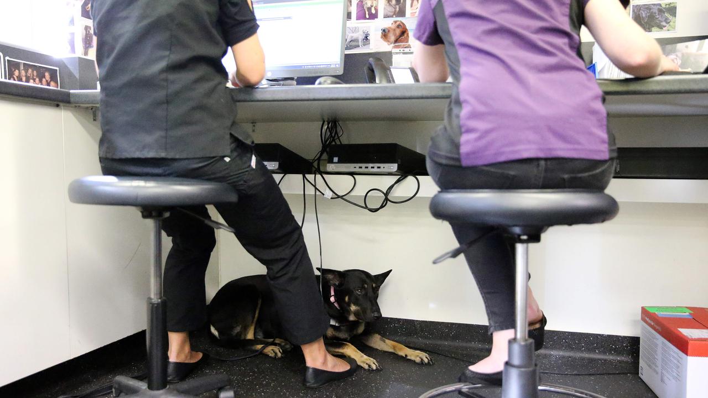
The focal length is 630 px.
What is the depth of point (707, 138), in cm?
210.4
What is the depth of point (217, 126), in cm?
155.9
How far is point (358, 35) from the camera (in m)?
2.470
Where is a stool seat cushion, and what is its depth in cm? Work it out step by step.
Location: (524, 208)
Endpoints: (430, 208), (619, 208)
Apparent size = 619 - 430 = 189 px
True size ~ 36.7 cm
Distance from the camera = focal length * true size / apparent size = 630 * 36.7 / 189 = 122.3 cm
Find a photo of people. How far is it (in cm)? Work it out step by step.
Location: (32, 73)
Endpoints: (5, 67), (58, 79)
Apparent size = sqrt((58 - 5)**2 + (79 - 67)**2) = 54 px
True size ~ 16.1 cm
Distance from the camera = focal length * true size / apparent size = 630 * 16.1 / 54 = 187.8 cm
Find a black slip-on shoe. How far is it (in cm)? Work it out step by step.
Location: (328, 375)
Endpoints: (303, 381), (358, 366)
Apparent size = sqrt((358 - 303)**2 + (381 - 366)**2) = 57 px
True size ~ 17.0 cm
Distance from the camera = focal length * true size / apparent size = 630 * 17.0 / 57 = 187.9 cm
